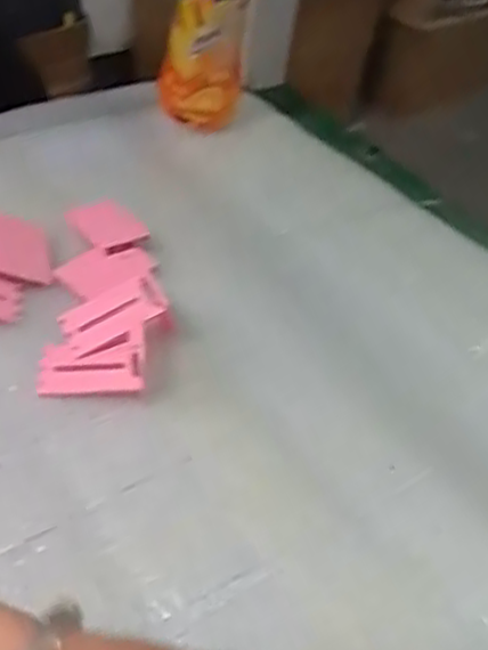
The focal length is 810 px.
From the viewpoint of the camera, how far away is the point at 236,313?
48.1 centimetres

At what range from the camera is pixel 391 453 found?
42.6cm

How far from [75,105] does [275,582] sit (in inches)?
17.92

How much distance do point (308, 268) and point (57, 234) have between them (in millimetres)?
166

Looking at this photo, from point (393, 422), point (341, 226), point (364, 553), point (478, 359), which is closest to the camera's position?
point (364, 553)

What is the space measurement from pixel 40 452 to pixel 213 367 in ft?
0.341

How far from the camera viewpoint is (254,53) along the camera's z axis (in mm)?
687

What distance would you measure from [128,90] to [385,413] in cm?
39.7

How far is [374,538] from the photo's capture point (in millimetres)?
392

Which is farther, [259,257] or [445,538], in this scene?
[259,257]

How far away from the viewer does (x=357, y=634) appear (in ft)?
1.162

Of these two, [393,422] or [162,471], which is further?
[393,422]

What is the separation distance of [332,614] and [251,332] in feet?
0.553

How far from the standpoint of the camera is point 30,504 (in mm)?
370

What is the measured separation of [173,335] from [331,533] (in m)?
0.139

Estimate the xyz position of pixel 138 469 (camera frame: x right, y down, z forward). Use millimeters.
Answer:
(-51, 69, 391)

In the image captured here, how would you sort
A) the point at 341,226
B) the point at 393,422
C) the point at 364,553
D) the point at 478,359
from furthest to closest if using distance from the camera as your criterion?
1. the point at 341,226
2. the point at 478,359
3. the point at 393,422
4. the point at 364,553

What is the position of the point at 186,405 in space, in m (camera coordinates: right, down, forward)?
(-0.030, 0.042, 0.423)

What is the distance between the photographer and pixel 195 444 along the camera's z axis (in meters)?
0.406

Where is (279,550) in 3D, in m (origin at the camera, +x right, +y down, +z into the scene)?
(0.016, 0.102, 0.376)

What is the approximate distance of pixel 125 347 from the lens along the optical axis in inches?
17.11

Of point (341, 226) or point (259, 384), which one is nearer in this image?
point (259, 384)

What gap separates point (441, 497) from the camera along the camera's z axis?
1.351 ft
